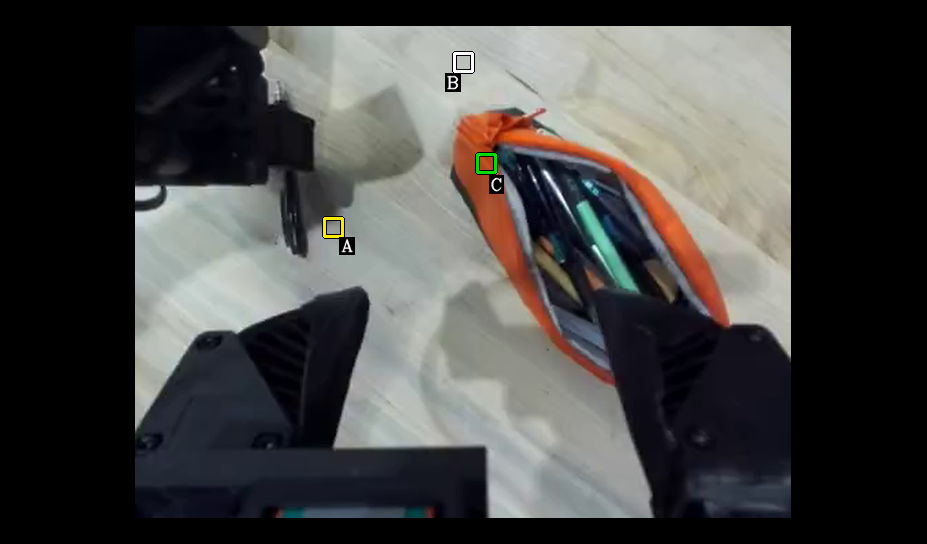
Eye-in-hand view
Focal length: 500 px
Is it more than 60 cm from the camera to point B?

No

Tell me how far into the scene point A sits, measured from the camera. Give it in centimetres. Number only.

42

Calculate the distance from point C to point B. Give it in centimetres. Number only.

13

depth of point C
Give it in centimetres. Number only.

31

